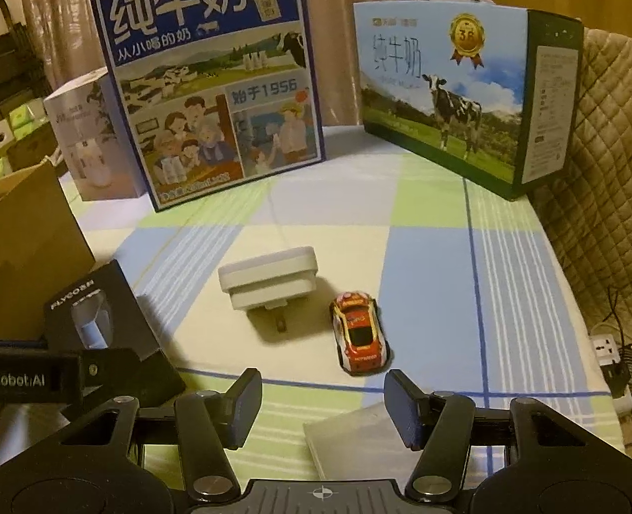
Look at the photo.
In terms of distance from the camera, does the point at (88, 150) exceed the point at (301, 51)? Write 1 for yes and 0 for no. 1
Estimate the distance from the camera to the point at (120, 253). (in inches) 14.7
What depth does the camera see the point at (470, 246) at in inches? 12.1
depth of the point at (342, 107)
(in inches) 53.3
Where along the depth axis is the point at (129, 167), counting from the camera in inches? 17.8
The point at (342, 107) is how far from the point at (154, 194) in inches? 43.2
